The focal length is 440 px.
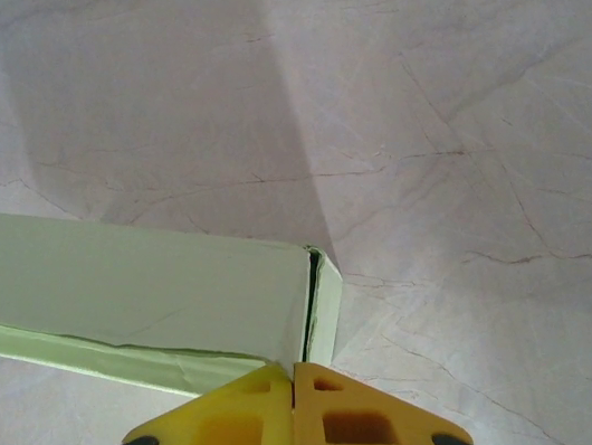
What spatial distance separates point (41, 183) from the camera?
0.882 ft

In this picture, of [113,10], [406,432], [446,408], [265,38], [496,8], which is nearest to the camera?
[406,432]

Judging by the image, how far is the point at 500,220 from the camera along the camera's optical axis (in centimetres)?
19.0

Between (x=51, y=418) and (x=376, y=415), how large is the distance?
0.240m

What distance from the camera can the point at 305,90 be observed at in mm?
227

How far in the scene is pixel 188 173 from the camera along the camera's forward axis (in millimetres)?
239

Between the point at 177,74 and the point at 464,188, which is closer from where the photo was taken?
the point at 464,188

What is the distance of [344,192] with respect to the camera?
212 mm

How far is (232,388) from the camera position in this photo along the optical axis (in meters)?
0.078

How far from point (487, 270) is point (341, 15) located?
146 mm

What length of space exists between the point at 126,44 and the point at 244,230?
0.144 m

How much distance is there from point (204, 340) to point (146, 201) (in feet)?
0.556

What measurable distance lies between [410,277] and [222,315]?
0.122 m

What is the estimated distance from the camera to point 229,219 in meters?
0.228

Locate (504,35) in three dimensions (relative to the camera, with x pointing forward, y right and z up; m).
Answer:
(0.202, 0.096, 0.086)

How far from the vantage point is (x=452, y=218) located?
196 millimetres

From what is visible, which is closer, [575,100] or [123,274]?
[123,274]

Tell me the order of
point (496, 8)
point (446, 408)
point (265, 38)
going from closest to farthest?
point (446, 408) < point (496, 8) < point (265, 38)

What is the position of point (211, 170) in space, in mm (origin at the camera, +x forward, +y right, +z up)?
(236, -45, 28)

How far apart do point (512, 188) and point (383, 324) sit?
3.22 inches

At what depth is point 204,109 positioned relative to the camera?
0.243m

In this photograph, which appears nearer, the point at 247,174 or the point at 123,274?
the point at 123,274

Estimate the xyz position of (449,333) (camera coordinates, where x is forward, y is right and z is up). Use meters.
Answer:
(0.189, 0.066, -0.048)
